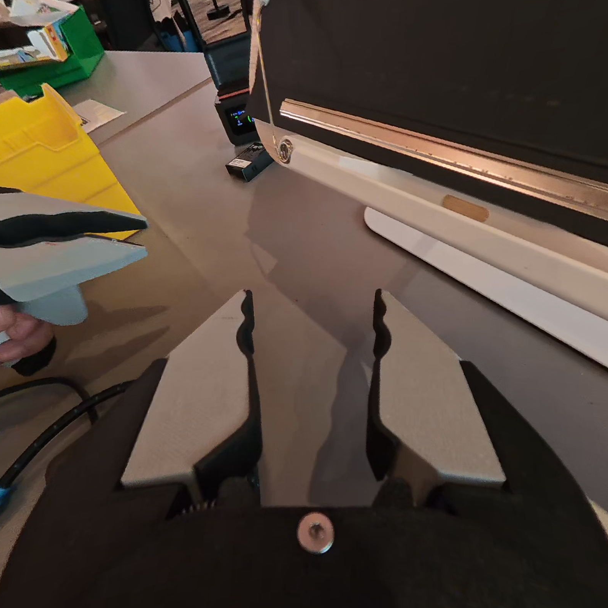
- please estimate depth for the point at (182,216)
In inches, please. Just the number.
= 13.4
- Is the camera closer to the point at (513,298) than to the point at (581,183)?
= no
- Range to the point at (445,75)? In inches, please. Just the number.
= 4.6
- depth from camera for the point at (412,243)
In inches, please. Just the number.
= 9.1
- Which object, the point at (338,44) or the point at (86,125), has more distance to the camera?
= point at (86,125)
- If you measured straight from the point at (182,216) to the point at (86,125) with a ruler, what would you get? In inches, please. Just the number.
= 17.6
